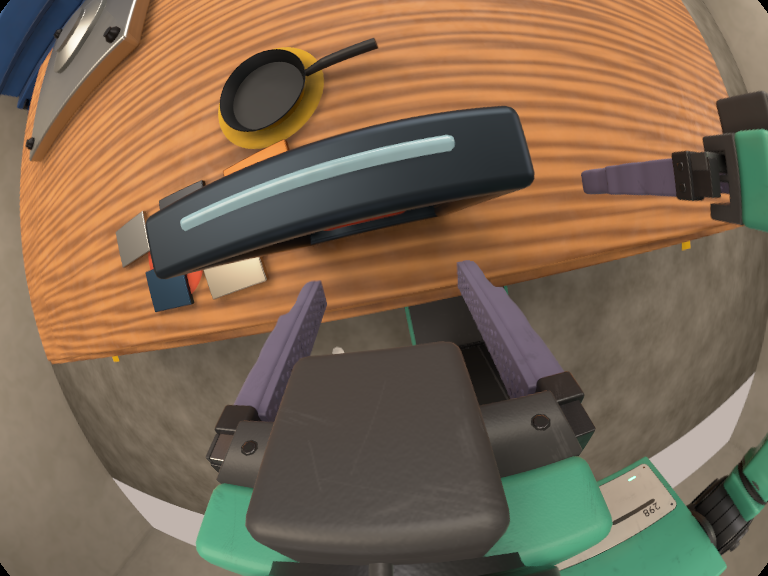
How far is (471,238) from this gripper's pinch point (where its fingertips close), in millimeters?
332

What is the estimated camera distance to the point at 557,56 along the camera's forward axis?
363 mm

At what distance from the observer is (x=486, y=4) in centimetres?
35.0

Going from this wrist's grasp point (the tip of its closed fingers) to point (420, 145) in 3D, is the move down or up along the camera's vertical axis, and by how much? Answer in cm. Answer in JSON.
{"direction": "up", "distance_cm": 6.9}

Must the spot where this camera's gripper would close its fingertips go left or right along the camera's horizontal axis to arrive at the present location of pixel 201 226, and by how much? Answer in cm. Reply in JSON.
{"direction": "left", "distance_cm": 11.6}

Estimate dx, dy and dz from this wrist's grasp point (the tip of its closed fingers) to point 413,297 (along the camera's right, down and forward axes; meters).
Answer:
(0.049, 0.020, 0.337)

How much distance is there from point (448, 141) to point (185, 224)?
16.3 cm

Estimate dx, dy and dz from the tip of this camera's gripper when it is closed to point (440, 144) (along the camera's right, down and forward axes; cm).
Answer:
(2.5, -7.0, -3.9)

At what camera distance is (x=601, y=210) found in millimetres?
424

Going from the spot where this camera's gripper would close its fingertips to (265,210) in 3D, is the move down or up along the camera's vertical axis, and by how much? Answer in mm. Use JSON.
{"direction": "up", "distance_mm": 40}

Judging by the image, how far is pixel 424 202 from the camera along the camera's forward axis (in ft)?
0.46

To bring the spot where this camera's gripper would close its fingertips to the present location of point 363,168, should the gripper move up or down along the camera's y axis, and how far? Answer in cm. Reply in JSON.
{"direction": "up", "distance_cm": 5.8}

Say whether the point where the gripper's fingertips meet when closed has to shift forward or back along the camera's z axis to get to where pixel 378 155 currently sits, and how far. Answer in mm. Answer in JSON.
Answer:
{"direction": "back", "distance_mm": 36}

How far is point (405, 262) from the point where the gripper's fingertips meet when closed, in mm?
310

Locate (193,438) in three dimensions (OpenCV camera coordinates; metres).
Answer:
(-1.462, 1.155, 1.627)

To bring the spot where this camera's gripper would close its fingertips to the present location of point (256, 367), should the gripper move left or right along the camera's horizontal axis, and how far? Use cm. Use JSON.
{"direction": "left", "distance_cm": 5.3}

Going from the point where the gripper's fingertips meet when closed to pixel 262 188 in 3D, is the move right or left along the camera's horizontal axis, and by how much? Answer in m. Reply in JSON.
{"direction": "left", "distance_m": 0.070}

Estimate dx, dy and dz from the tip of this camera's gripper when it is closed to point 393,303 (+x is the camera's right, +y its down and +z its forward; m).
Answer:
(0.013, 0.031, 0.342)
